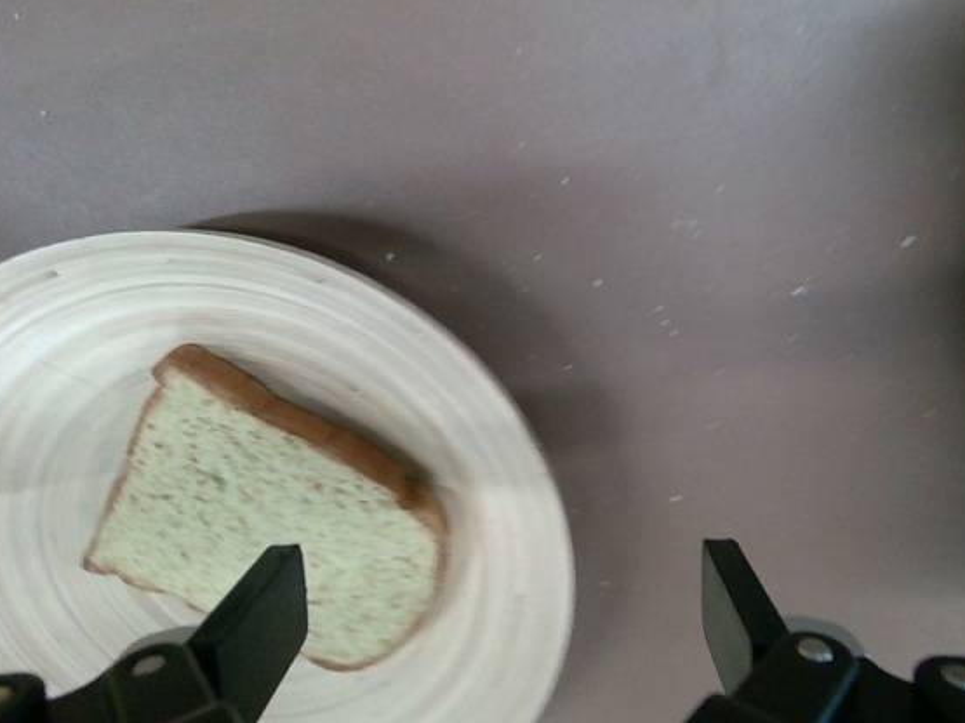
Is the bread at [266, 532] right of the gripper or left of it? left
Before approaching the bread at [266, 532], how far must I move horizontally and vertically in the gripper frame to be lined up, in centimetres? left 10.6 cm and down 4.8 cm
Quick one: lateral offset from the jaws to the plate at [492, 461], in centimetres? left 1.0 cm
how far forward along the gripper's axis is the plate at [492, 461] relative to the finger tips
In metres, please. 0.101 m
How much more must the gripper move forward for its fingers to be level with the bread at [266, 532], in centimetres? 11.3 cm
